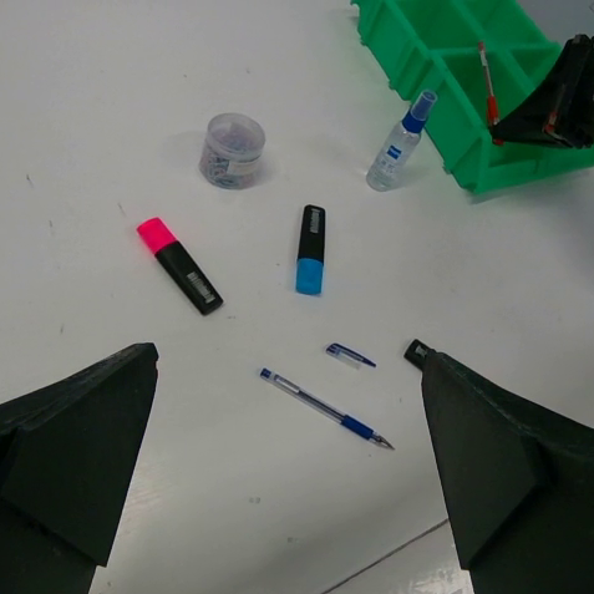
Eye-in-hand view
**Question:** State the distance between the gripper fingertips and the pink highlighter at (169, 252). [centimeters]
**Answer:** 32.6 centimeters

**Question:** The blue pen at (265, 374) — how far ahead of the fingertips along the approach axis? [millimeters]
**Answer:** 145 millimeters

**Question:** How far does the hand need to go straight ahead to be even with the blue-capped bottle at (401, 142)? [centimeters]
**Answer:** 37.6 centimeters

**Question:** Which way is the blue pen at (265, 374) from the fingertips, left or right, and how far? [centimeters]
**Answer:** left 3.1 centimeters

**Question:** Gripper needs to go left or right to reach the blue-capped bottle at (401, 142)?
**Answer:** right

